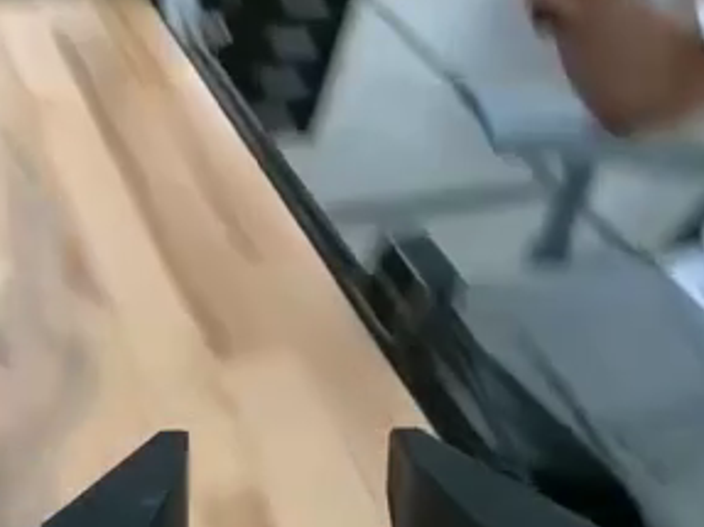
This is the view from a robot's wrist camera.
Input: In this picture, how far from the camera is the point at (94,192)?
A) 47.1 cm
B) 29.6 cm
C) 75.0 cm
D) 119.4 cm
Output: A)
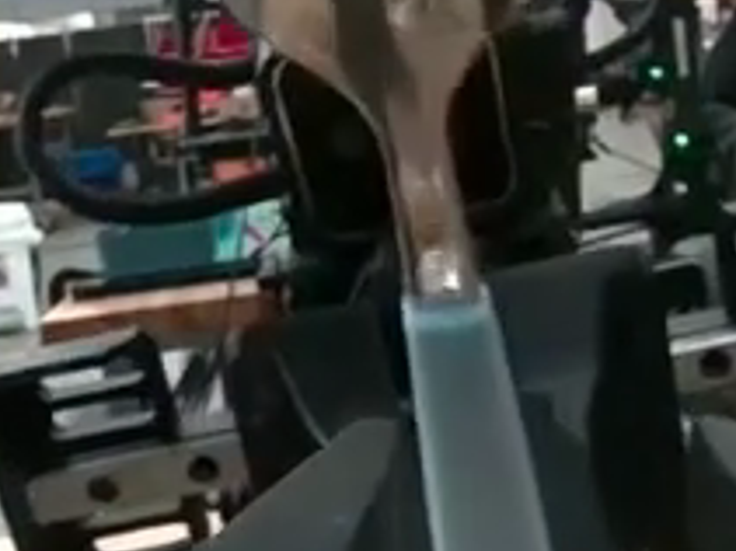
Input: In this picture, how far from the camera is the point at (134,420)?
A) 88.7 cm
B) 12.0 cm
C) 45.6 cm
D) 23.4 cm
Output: D)
